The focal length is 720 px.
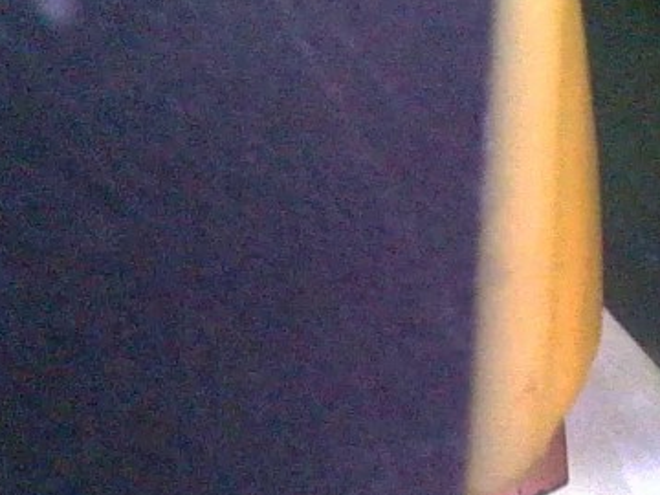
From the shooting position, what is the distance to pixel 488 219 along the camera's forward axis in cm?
3.1

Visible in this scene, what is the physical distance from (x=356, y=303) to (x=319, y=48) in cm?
1.0

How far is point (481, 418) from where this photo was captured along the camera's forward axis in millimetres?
30

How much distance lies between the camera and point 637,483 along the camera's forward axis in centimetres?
10.0

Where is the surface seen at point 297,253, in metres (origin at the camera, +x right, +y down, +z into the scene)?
(-0.001, 0.000, 0.029)

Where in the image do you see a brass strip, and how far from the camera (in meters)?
[528,244], 0.032 meters

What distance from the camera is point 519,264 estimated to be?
0.03 meters

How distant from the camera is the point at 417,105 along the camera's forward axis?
0.03 metres

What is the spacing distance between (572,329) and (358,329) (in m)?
0.01

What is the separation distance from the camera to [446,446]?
0.03 metres

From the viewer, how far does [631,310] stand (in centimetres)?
10.3

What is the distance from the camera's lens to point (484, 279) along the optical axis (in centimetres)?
3.1

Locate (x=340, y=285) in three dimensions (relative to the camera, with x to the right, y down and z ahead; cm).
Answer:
(0.0, 0.2, 2.9)
